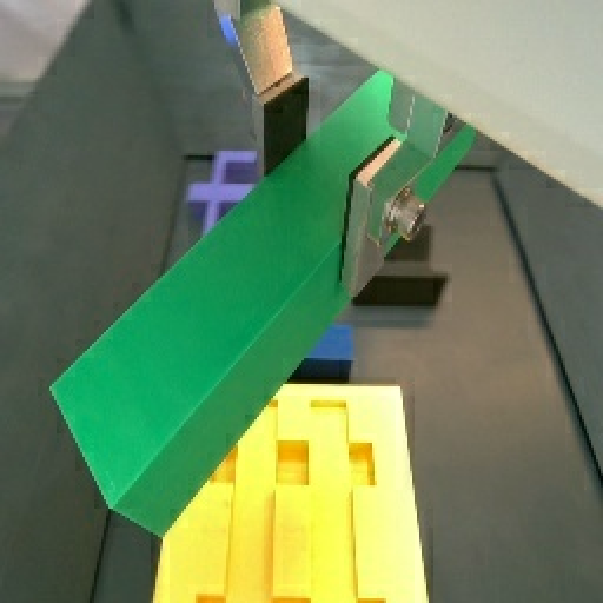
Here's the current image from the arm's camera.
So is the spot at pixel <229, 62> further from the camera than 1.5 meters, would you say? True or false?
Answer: False
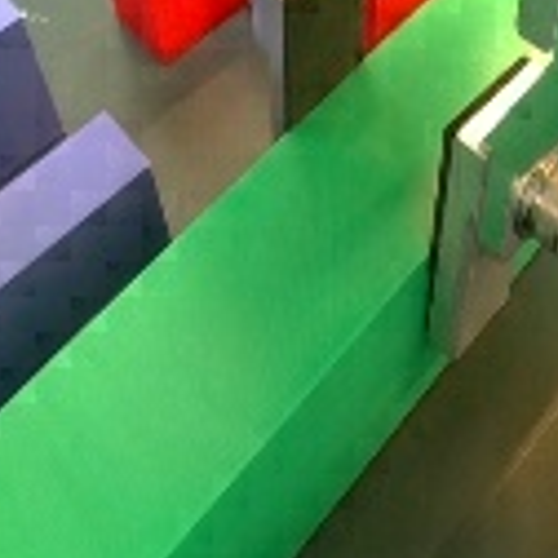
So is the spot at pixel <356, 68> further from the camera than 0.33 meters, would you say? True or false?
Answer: False
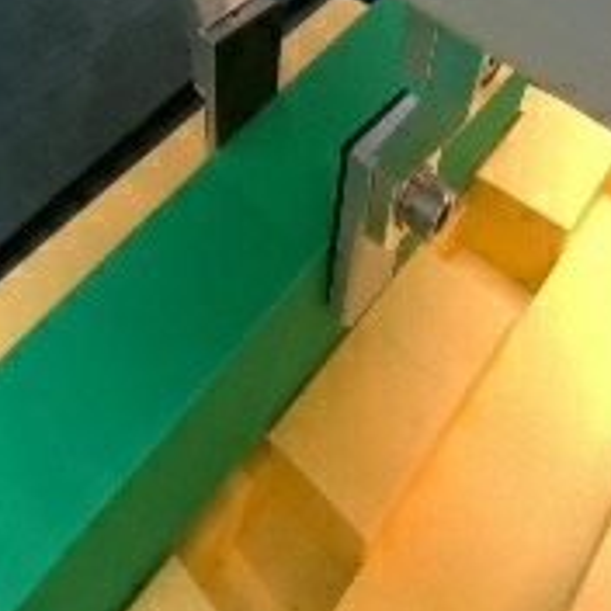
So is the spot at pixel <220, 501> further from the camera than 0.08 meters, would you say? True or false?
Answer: True
